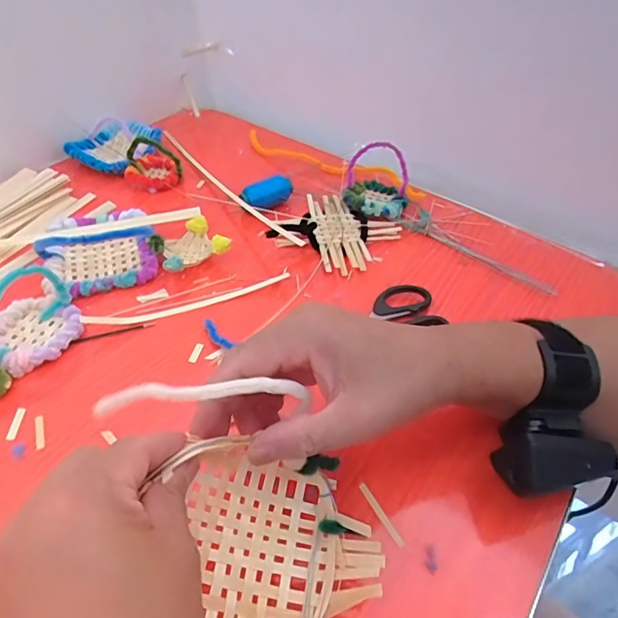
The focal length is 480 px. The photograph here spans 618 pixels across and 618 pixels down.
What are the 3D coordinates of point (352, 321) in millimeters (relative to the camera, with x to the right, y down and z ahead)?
(22, 7, 244)

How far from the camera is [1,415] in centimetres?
31.6

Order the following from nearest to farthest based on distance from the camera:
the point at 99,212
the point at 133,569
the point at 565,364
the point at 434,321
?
1. the point at 133,569
2. the point at 565,364
3. the point at 434,321
4. the point at 99,212

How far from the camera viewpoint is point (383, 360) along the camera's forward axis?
23.5cm

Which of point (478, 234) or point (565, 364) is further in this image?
point (478, 234)

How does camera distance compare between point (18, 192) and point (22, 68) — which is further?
point (22, 68)

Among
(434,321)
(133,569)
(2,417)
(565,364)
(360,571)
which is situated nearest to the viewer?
(133,569)

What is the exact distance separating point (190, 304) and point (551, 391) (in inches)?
10.75

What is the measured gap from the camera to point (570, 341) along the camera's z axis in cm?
28.4

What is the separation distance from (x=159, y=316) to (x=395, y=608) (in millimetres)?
263

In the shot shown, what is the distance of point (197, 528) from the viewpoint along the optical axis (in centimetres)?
23.8

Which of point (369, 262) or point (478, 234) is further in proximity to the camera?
point (478, 234)

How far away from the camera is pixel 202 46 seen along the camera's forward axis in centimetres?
63.6

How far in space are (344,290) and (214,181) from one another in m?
0.21

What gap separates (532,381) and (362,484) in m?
0.12

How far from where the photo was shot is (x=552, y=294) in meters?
0.42

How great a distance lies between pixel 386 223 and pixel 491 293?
12.1 cm

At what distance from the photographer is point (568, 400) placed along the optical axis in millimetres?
274

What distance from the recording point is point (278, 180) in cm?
48.1

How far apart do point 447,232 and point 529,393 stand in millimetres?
255

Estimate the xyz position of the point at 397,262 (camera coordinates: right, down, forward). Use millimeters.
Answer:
(82, -44, 442)

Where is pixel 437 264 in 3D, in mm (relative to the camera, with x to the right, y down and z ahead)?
(123, -43, 454)

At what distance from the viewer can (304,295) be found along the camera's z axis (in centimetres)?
40.9
